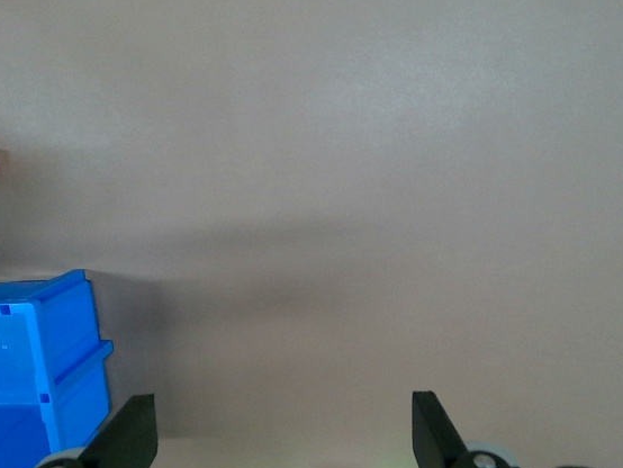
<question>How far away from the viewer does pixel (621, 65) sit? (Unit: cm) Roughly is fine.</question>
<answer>About 54 cm from the camera.</answer>
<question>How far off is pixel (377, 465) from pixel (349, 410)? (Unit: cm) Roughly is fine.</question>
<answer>About 11 cm.</answer>
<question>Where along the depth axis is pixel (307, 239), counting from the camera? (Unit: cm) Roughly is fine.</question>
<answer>61 cm or so.</answer>
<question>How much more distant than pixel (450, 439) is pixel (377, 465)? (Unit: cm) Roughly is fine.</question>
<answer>Around 56 cm deeper.</answer>
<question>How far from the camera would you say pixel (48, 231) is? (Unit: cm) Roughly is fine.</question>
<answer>Estimated at 64 cm.</answer>
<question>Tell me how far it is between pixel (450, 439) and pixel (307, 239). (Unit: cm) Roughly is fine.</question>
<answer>The distance is about 50 cm.</answer>
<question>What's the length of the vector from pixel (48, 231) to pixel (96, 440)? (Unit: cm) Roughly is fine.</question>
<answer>About 62 cm, straight-line.</answer>
